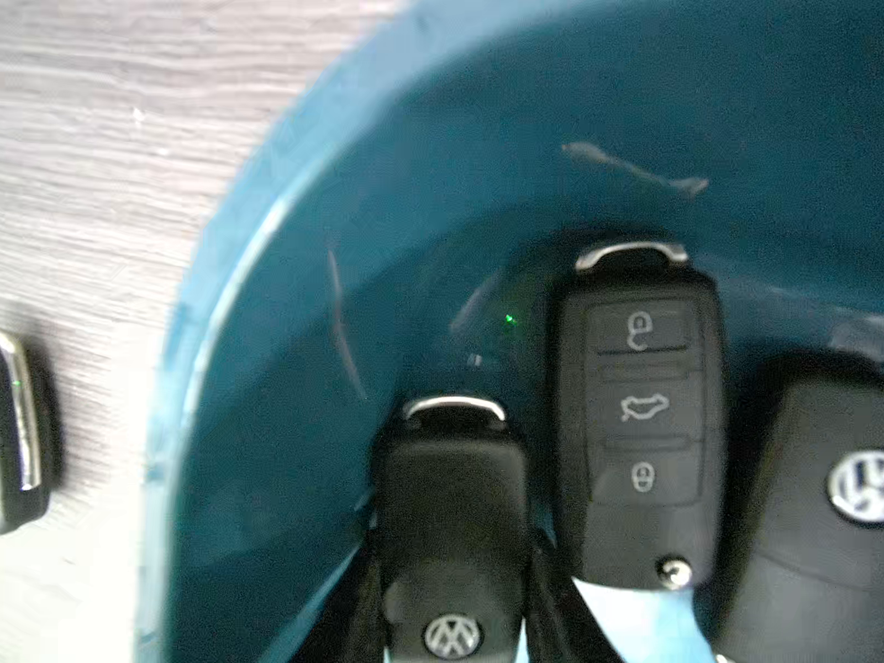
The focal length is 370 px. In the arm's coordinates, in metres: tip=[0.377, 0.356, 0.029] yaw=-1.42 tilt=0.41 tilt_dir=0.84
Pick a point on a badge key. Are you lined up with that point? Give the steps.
Badge key: at (871, 505)
Spot straight below the gripper: (470, 545)
Gap right in the picture ≈ 0.072 m
Gap up in the picture ≈ 0.029 m
Picture right, in the arm's axes = (cos(yaw), sin(yaw)) = (cos(-1.42), sin(-1.42)) = (0.150, -0.989)
Picture up, in the arm's axes = (-sin(yaw), cos(yaw)) = (0.989, 0.150)
Move = gap right · picture right + gap up · picture up = 0.072 · (0.150, -0.989) + 0.029 · (0.989, 0.150) = (0.039, -0.067) m
Target = tip + move = (0.377, 0.356) + (0.039, -0.067) = (0.416, 0.289) m
Distance to move = √(0.039² + (-0.067)²) = 0.078 m
Lined up (within 0.02 m)? 0.078 ≥ 0.02, so no
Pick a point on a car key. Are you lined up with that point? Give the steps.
Car key: at (455, 516)
Spot straight below the gripper: (470, 545)
Gap right in the picture ≈ 0.002 m
Gap up in the picture ≈ 0.021 m
Picture right, in the arm's axes = (cos(yaw), sin(yaw)) = (cos(-1.42), sin(-1.42)) = (0.150, -0.989)
Picture up, in the arm's axes = (-sin(yaw), cos(yaw)) = (0.989, 0.150)
Move = gap right · picture right + gap up · picture up = 0.002 · (0.150, -0.989) + 0.021 · (0.989, 0.150) = (0.021, 0.001) m
Target = tip + move = (0.377, 0.356) + (0.021, 0.001) = (0.398, 0.357) m
Distance to move = √(0.021² + 0.001²) = 0.021 m
Lined up (within 0.02 m)? 0.021 ≥ 0.02, so no
